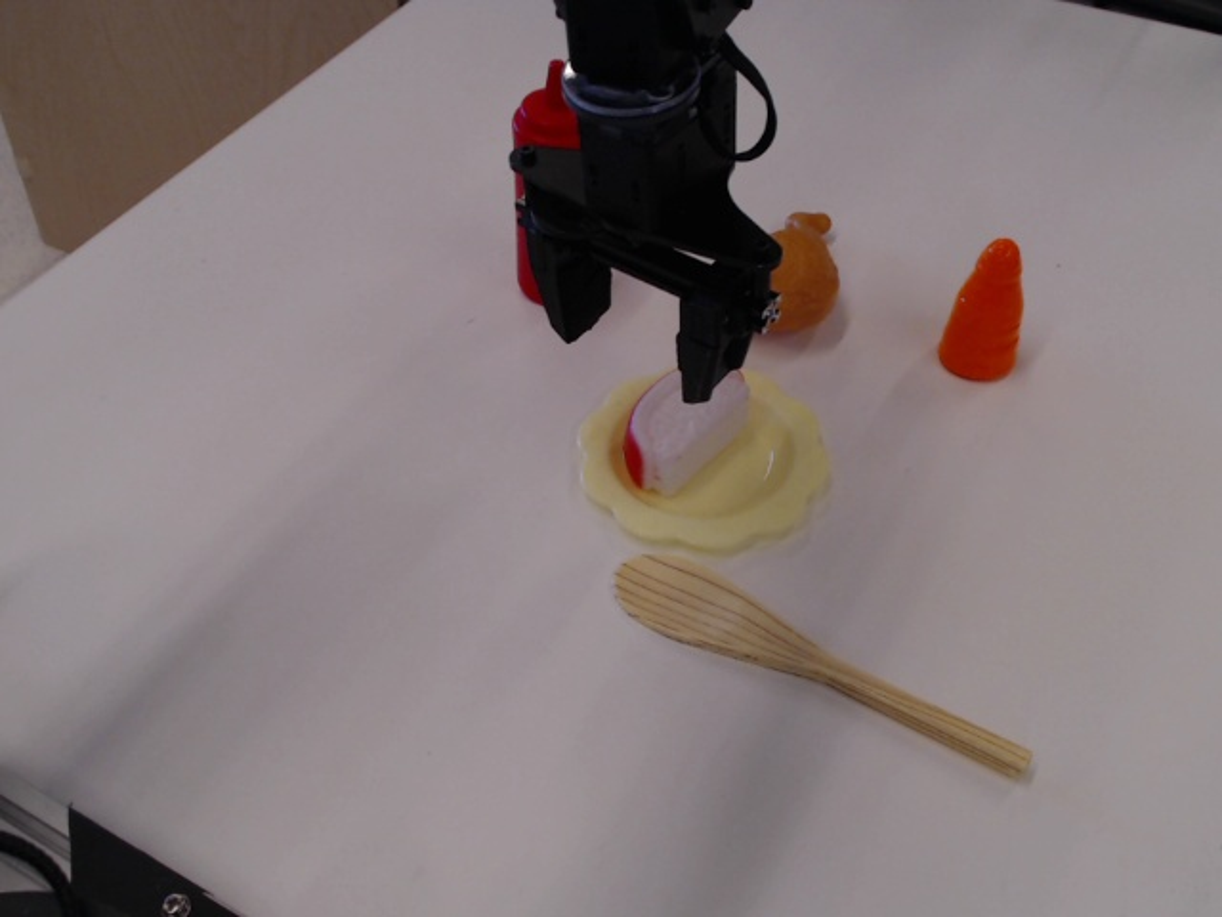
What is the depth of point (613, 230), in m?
0.359
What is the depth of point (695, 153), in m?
0.353
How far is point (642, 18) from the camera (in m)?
0.302
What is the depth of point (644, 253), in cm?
37.6
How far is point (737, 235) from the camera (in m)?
0.351
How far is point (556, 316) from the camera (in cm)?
41.0
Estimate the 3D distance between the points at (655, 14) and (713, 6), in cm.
2.1
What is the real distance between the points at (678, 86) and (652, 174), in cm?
2.6
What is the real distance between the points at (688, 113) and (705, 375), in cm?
8.4
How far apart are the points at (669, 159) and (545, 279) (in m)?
0.074
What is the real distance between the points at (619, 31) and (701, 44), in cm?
2.3
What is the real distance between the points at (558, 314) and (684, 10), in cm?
13.2
